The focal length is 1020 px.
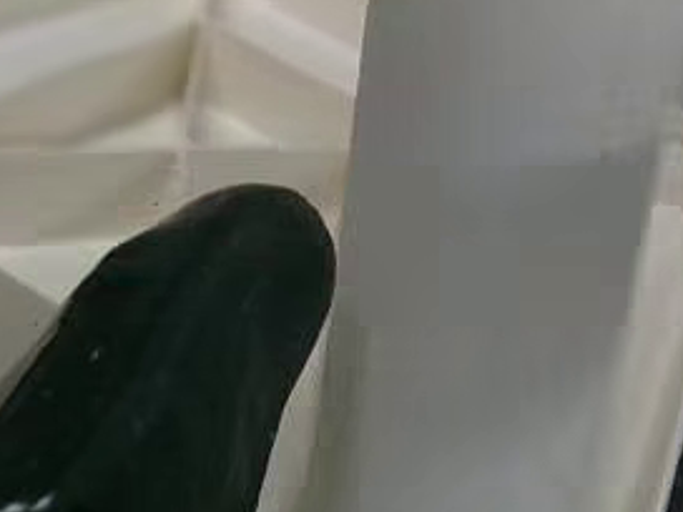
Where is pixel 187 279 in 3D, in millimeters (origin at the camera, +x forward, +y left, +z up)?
(80, 11, -2)

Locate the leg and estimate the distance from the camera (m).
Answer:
(521,154), 0.097 m

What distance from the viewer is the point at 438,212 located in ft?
0.34

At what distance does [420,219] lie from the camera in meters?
0.10

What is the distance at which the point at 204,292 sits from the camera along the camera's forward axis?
0.08 m

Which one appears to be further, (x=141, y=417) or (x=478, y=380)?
(x=478, y=380)

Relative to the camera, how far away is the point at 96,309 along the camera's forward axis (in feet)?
0.25

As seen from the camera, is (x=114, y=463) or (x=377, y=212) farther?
(x=377, y=212)

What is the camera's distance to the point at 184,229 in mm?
90

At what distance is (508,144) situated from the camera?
0.10 metres

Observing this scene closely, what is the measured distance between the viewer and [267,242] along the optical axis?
9.2 cm

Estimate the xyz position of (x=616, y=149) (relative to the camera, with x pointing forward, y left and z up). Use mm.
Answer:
(97, -27, 10)

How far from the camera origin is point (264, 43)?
45.6 cm

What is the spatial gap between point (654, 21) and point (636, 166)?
15 millimetres

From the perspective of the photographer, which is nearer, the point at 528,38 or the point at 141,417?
the point at 141,417

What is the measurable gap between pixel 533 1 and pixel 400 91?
0.057ft

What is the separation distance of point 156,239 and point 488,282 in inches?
1.40

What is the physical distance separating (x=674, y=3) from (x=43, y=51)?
1.109 ft
